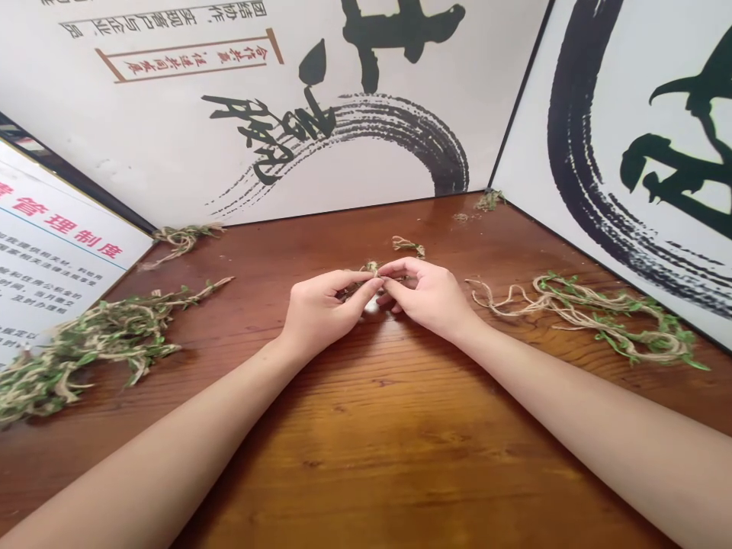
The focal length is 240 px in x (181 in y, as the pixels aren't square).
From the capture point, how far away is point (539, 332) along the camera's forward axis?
258mm

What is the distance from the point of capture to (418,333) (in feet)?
0.923

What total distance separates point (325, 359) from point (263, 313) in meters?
0.124

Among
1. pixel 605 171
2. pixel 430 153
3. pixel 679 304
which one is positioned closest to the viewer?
pixel 679 304

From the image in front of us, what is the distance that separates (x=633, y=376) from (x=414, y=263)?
25.8 centimetres

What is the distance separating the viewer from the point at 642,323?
258 millimetres

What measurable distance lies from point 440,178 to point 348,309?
407 millimetres

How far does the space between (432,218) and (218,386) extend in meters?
0.442

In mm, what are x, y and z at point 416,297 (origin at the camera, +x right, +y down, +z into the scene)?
(53, 32, 244)

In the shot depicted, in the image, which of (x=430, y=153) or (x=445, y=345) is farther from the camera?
(x=430, y=153)

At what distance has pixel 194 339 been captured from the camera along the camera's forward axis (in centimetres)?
32.8

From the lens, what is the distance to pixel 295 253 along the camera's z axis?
42.6 cm

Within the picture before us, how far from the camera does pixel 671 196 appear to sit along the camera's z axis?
0.221 metres

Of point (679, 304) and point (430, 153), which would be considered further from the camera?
point (430, 153)

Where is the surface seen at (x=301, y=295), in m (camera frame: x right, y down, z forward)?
(-0.061, 0.027, 0.233)

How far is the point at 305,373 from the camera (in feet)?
0.879

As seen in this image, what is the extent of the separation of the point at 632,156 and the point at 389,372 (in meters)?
0.406

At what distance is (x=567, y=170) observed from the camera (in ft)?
1.039

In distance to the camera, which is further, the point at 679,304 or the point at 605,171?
the point at 605,171

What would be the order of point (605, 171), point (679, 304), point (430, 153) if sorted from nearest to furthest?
point (679, 304), point (605, 171), point (430, 153)

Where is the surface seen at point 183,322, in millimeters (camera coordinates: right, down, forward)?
(-254, 90, 354)

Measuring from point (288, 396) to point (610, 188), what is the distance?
48.6cm

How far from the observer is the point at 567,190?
1.075ft
